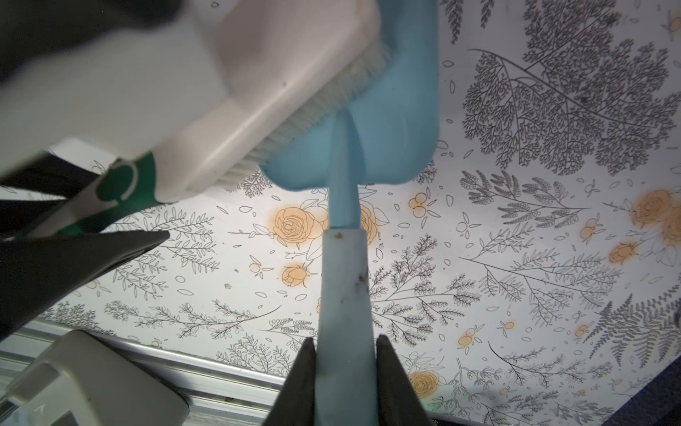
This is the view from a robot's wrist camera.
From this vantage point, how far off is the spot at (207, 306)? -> 18.9cm
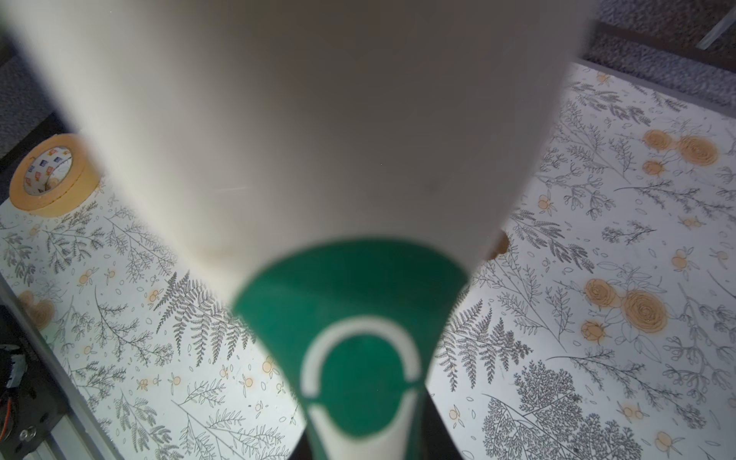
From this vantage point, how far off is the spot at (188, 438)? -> 27.7cm
